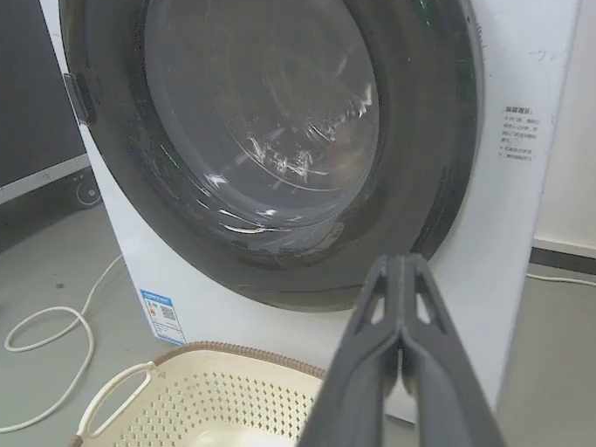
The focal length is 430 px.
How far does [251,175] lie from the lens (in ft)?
1.962

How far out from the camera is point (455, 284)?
1.472 feet

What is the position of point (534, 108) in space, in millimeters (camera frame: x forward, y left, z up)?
(330, -196, 98)

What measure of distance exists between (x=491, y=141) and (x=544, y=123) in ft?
0.154

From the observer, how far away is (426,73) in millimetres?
329

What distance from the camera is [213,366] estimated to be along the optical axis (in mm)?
640

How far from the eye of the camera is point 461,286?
447 mm

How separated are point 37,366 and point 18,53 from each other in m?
0.772

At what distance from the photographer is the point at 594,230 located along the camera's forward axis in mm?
826

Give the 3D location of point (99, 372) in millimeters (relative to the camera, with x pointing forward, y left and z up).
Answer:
(832, 351, -268)

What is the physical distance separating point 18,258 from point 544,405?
1298 mm

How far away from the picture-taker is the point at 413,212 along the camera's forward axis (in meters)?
0.385

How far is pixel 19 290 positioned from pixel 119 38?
0.814m

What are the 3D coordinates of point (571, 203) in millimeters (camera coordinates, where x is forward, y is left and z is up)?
(833, -588, 46)

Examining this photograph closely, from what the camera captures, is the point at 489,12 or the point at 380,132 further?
the point at 380,132

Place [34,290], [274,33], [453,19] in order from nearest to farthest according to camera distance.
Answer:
1. [453,19]
2. [274,33]
3. [34,290]

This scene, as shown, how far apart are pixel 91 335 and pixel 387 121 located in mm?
798

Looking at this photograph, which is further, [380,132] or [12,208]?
[12,208]

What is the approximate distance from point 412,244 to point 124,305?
0.788m

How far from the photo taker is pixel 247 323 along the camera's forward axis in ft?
2.236

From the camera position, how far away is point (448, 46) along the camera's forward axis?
1.002 feet

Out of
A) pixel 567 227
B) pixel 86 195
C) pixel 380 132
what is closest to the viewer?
pixel 380 132

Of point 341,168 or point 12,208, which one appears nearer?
point 341,168
